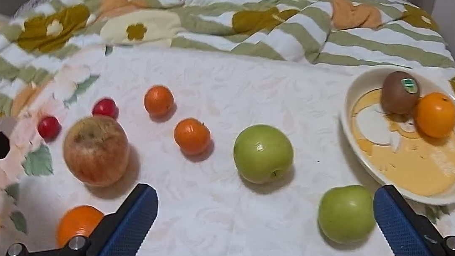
To bring the large round green apple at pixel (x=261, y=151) to the brown kiwi, is the motion to the right or to the left in the image? right
Is a finger opening of 1 inch wide enough for the large round green apple? Answer yes or no. no
If you start at the brown kiwi and move toward the large round green apple in the picture, do you go down or up? down
